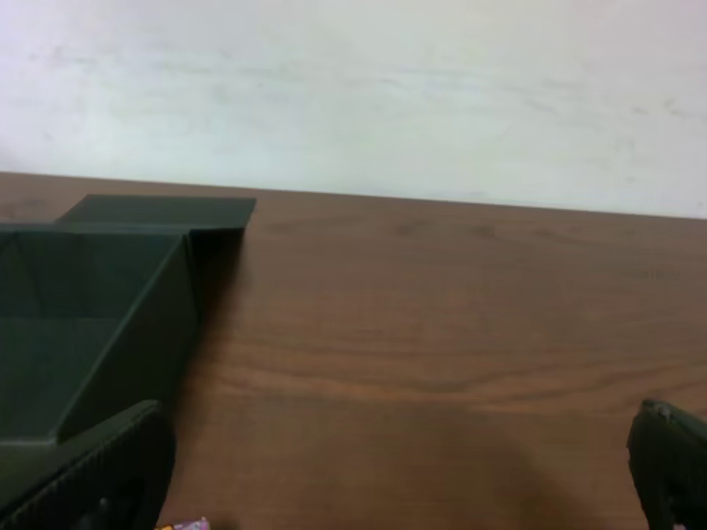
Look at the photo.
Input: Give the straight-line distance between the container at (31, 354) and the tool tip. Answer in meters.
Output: 0.356
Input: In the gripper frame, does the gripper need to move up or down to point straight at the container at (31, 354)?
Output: down
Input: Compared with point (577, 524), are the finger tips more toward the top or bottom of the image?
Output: top
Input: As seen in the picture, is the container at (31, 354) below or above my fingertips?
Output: above
